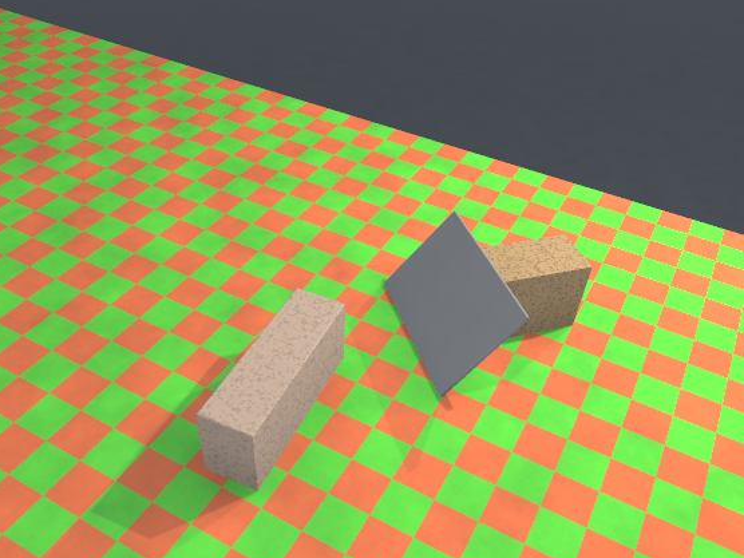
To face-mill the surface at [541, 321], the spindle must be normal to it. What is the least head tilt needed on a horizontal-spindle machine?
About 0 degrees

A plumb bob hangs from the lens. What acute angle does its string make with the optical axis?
About 50 degrees

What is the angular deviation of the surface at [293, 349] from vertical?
About 90 degrees

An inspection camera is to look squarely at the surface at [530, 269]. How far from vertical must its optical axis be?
About 1 degree

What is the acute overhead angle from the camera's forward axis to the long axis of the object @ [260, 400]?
About 21 degrees

